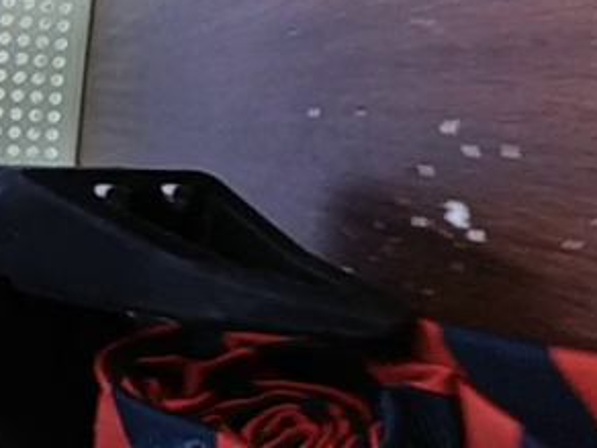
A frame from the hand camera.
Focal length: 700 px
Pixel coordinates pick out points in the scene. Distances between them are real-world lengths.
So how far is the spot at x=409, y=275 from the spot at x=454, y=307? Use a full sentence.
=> The distance of the spot at x=409, y=275 from the spot at x=454, y=307 is about 0.015 meters.
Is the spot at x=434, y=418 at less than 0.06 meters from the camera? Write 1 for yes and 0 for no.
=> 0
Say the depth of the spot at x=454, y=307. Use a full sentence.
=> From the look of it, the spot at x=454, y=307 is 0.118 meters from the camera.
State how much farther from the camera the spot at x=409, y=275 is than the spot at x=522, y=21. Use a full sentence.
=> The distance from the camera to the spot at x=409, y=275 exceeds that to the spot at x=522, y=21 by 0.027 meters.
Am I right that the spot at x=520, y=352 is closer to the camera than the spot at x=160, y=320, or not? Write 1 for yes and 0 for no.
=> 1
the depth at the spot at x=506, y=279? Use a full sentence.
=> The estimated depth of the spot at x=506, y=279 from the camera is 0.107 meters.
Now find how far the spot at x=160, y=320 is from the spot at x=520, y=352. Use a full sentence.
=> distance from the spot at x=520, y=352 to the spot at x=160, y=320 is roughly 0.059 meters
